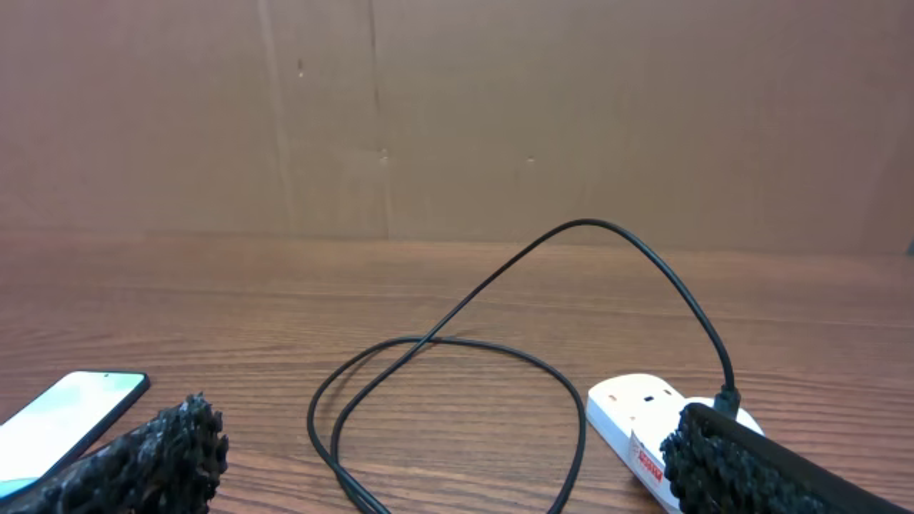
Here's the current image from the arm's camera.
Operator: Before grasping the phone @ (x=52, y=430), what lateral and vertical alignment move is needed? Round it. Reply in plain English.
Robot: 11 inches to the left and 7 inches down, roughly.
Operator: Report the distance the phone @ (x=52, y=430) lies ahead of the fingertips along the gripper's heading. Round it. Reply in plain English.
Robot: Roughly 7 inches.
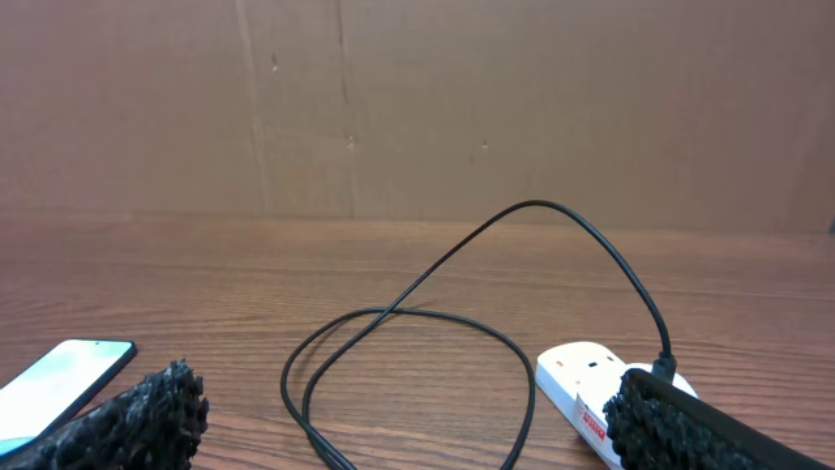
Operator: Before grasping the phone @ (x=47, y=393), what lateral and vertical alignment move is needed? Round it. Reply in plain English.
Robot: 11 inches to the left and 7 inches down, roughly.
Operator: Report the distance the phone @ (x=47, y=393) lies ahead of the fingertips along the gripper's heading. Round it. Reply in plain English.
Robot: Roughly 7 inches.
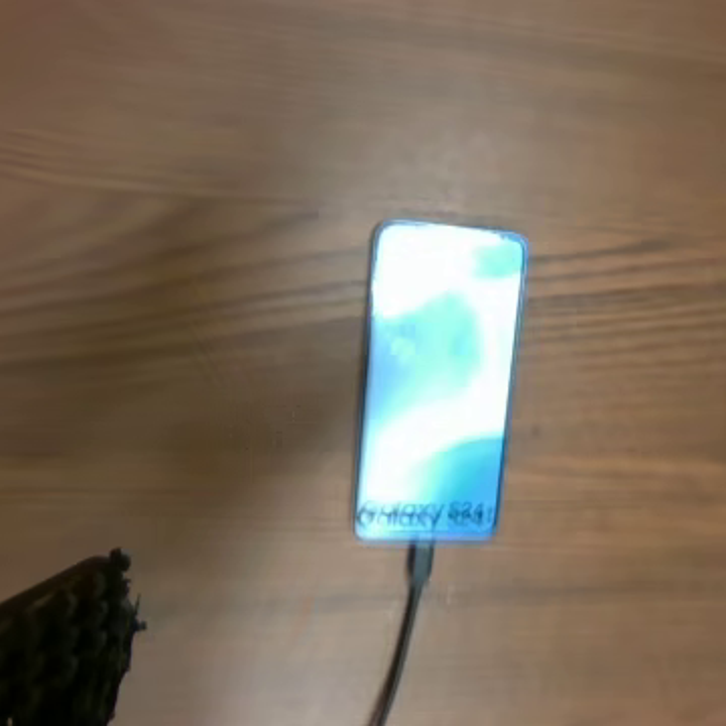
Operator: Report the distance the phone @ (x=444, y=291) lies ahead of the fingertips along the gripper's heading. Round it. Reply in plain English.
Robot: Roughly 9 inches.
